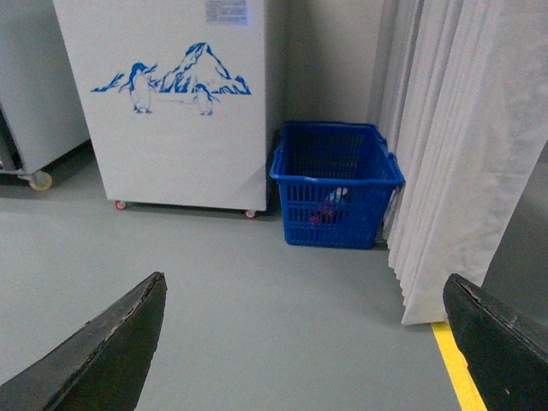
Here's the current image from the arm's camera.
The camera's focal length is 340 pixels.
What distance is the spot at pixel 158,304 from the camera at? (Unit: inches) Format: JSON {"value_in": 4}
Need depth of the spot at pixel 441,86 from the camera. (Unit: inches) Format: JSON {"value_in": 24}
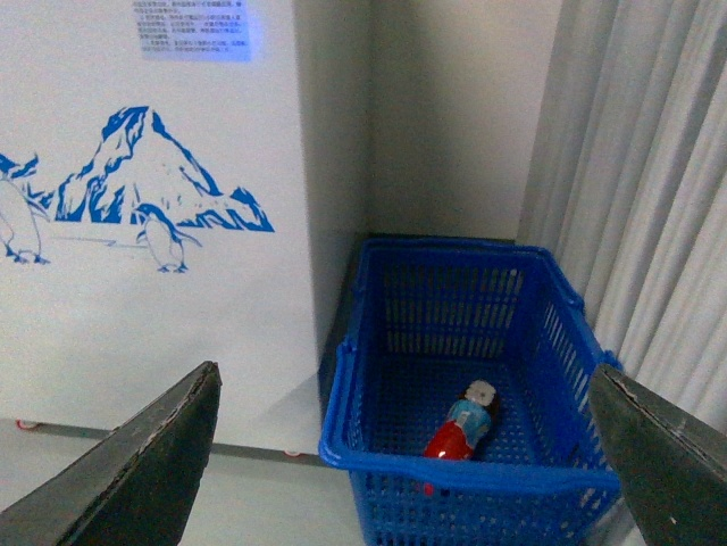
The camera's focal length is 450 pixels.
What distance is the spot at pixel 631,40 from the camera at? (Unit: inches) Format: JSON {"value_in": 20}
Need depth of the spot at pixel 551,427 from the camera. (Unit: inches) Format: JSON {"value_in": 26}
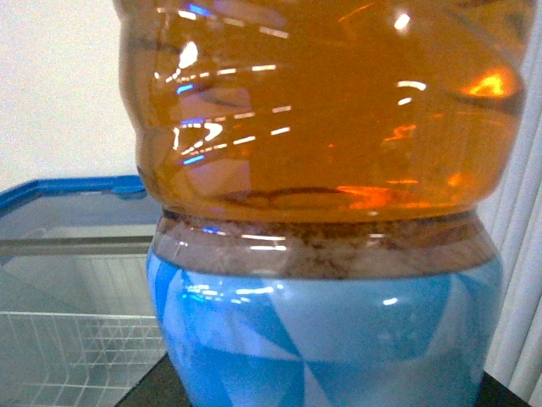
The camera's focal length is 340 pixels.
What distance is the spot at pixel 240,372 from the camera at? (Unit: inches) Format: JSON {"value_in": 3}
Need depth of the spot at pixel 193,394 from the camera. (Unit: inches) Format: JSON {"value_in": 3}
